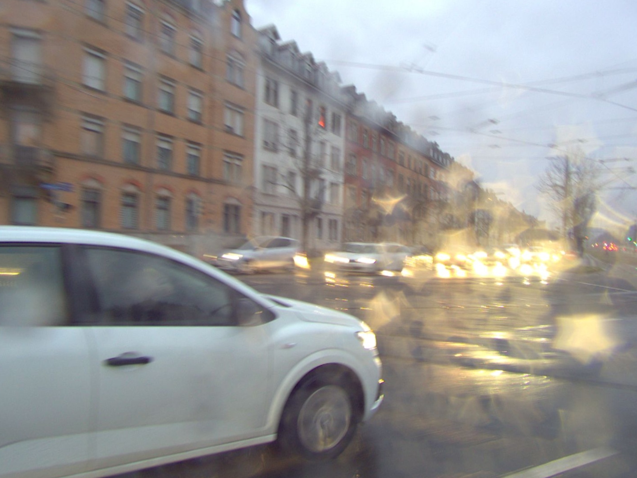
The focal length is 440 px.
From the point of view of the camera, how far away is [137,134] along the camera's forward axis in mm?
24741

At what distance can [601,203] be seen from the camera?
88.7 ft

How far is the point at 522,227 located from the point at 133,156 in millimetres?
24565

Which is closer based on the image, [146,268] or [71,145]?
[146,268]

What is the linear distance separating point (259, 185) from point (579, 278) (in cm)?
2266

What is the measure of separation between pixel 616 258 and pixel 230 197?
81.0 feet

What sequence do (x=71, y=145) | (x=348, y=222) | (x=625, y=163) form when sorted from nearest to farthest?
(x=71, y=145) < (x=625, y=163) < (x=348, y=222)

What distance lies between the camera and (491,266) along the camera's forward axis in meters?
39.4

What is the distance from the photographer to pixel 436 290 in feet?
42.3

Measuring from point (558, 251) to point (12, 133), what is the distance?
3093cm

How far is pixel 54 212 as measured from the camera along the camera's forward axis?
1772cm

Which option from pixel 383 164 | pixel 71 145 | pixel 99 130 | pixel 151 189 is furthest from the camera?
pixel 383 164

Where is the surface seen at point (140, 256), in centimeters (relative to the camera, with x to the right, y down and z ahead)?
(-101, 10, 245)

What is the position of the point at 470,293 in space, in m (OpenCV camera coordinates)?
(4.25, 1.45, 12.59)

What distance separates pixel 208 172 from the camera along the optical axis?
29.5 metres

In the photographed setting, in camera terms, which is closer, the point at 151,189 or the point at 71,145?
the point at 71,145

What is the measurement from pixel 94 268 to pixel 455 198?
51.4m

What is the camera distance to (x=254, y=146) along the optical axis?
33.9m

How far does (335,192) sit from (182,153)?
21420 mm

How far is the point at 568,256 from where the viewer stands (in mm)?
27921

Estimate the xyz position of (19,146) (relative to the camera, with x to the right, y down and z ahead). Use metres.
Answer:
(-14.06, -4.19, 20.08)

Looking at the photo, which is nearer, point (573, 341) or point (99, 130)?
point (99, 130)

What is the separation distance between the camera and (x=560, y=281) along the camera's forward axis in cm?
2808
